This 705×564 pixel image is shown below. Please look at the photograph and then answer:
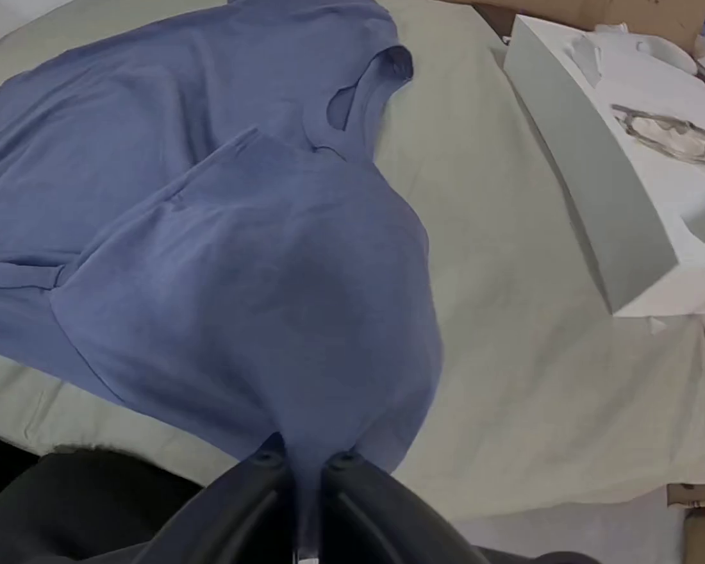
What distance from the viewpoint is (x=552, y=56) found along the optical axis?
0.230 meters

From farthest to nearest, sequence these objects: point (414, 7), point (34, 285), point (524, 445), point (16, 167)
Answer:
1. point (414, 7)
2. point (16, 167)
3. point (34, 285)
4. point (524, 445)

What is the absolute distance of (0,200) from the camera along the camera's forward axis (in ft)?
0.737

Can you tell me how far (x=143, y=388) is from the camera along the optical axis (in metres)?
0.150

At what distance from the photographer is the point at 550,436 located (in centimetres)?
15.9

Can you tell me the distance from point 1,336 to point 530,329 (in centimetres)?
33.4

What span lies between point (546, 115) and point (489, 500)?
27.5 cm

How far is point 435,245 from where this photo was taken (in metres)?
0.210

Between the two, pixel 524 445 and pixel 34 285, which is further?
pixel 34 285

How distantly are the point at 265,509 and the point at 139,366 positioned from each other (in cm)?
11.5

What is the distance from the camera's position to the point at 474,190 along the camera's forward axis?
23.2cm

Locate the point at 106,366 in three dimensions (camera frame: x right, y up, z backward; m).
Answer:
(-0.123, -0.043, -0.152)

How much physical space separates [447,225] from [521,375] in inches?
3.84

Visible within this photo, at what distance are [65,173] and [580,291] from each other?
1.310 feet

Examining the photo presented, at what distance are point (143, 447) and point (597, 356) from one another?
0.250 meters

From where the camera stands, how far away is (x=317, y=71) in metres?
0.290

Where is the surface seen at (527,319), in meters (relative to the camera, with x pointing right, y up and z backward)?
(0.098, -0.020, -0.189)

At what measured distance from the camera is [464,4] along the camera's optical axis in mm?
434

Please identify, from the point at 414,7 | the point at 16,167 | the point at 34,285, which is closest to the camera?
the point at 34,285

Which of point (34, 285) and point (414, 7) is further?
point (414, 7)

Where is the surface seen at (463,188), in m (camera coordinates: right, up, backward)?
(0.075, 0.061, -0.233)

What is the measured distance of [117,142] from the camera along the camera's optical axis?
9.92 inches

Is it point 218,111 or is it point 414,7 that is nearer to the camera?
point 218,111
